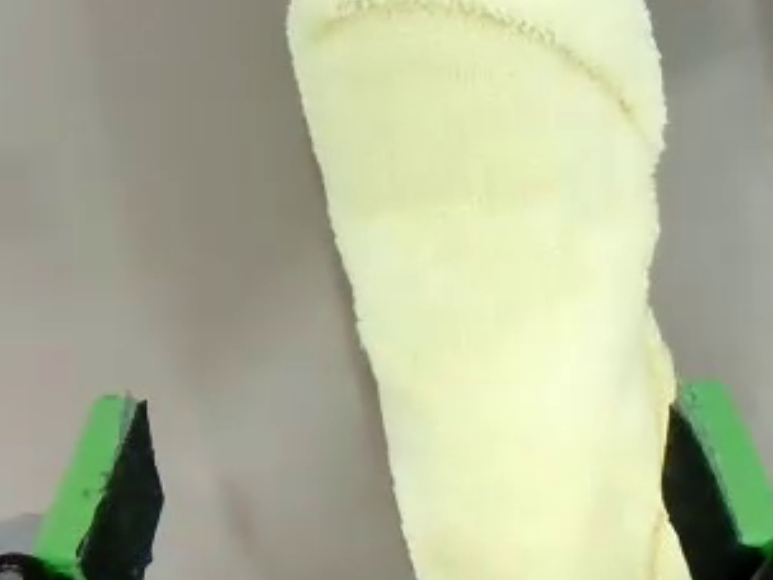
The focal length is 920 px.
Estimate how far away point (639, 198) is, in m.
0.195
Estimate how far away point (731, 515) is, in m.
0.102
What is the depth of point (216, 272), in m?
0.241
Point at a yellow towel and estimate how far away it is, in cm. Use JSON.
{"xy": [475, 54], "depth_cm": 17.4}
